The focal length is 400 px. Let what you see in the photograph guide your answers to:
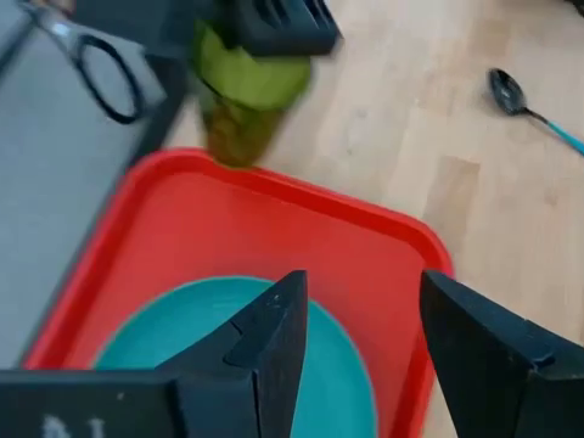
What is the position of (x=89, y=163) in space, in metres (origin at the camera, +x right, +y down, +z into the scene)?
(-0.659, -0.181, 1.361)

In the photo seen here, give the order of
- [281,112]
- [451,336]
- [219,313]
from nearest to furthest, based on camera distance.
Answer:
1. [451,336]
2. [281,112]
3. [219,313]

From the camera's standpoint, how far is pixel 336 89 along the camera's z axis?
1.518ft

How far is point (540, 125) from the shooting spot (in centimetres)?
43.5

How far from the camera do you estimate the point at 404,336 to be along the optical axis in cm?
37.3

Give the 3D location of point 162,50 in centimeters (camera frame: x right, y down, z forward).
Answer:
(-26.2, -34.5, 83.6)

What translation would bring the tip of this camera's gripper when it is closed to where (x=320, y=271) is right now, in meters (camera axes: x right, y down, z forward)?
(0.008, 0.033, 0.289)

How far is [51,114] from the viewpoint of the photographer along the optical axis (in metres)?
1.43

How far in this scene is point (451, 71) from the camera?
462mm

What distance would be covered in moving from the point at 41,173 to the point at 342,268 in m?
1.31

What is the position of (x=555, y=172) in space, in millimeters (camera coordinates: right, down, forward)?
(300, -54, 417)

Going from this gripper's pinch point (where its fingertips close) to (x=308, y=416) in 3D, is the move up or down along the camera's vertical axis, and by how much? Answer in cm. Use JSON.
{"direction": "down", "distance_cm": 15.7}

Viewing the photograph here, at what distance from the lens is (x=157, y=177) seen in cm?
42.9

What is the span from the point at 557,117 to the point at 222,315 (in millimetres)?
439

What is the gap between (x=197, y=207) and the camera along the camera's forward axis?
42.5 centimetres

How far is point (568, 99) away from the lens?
1.453 ft

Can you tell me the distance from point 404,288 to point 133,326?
25.4 cm

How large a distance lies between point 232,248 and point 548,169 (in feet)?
1.19

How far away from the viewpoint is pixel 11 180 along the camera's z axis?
136.7 centimetres

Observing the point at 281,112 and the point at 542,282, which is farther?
the point at 542,282

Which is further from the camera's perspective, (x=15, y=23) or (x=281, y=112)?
(x=15, y=23)

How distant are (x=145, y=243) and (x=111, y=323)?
0.08 meters

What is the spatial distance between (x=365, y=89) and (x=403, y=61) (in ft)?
0.21

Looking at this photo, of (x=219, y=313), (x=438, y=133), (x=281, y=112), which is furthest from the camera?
(x=438, y=133)

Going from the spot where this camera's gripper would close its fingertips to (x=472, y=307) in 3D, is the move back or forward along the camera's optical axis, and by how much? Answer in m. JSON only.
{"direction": "back", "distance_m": 0.031}

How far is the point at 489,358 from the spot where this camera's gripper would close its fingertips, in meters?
0.04
